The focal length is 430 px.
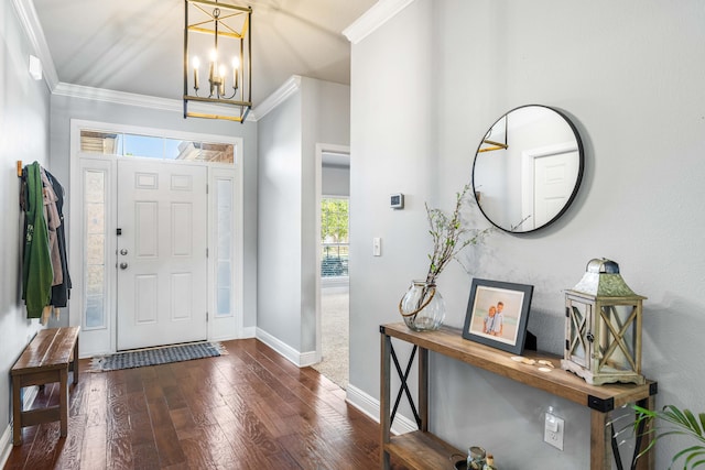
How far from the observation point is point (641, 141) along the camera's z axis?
142 centimetres

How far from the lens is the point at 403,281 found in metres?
2.58

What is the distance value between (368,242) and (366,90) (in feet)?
3.39

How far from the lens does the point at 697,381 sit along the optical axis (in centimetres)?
130

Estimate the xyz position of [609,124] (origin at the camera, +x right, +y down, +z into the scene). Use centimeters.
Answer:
(90, -38, 152)

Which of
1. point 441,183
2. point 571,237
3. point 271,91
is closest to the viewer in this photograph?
point 571,237

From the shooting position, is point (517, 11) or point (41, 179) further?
point (41, 179)

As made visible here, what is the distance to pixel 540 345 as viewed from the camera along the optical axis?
1.75 meters

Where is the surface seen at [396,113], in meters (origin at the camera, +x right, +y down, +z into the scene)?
(0.27, -0.74, 2.66)

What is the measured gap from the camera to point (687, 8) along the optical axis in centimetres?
131

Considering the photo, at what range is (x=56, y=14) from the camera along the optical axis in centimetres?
283

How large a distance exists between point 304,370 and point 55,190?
2.51 meters

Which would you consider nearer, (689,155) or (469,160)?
(689,155)

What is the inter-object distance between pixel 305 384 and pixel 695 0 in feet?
10.5

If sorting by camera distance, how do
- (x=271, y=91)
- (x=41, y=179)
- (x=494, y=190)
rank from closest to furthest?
1. (x=494, y=190)
2. (x=41, y=179)
3. (x=271, y=91)

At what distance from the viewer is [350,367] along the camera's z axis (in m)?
3.13

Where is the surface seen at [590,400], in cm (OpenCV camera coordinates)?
(68, 47, 125)

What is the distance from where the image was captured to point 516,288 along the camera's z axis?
68.7 inches

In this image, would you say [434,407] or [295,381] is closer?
[434,407]

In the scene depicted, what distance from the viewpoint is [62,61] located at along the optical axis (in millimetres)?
3578

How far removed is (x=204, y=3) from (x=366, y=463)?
2688 mm

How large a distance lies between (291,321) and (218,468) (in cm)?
192

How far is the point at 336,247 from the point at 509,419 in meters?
7.39
